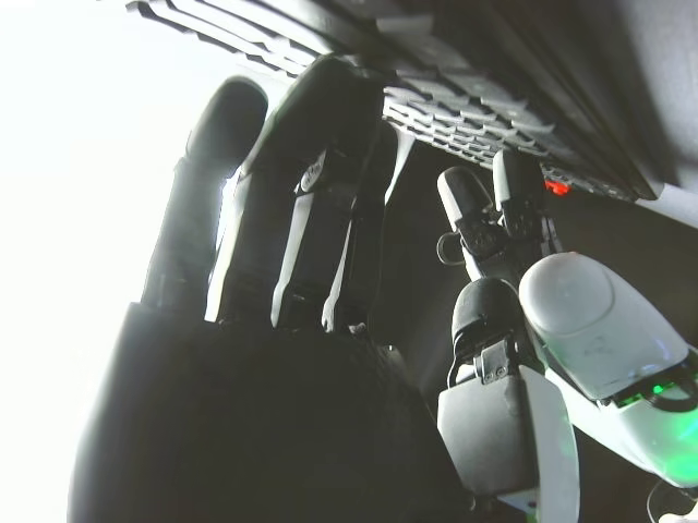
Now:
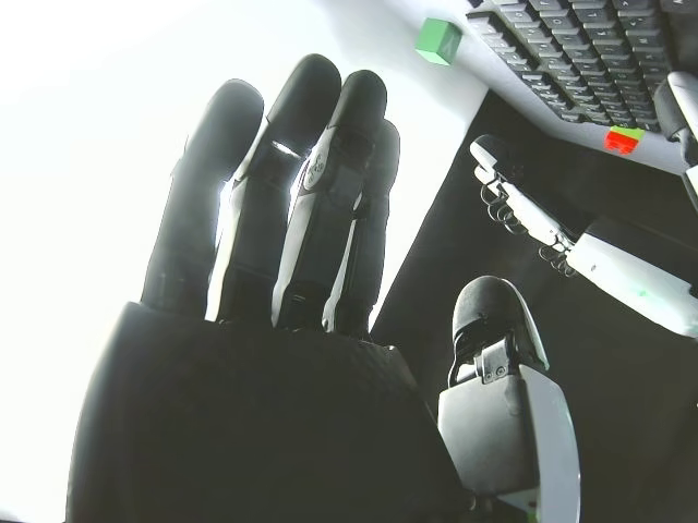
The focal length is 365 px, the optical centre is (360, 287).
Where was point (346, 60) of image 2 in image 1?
hidden
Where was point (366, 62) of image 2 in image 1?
hidden
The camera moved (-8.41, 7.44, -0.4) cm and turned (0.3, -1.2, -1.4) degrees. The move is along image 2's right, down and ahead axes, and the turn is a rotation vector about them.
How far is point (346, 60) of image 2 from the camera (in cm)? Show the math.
Match in image 1: hidden, so can't triangulate
Depth by eye ≈ 40.2 cm
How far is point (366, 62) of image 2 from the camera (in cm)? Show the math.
Match in image 1: hidden, so can't triangulate
Depth by eye ≈ 41.2 cm
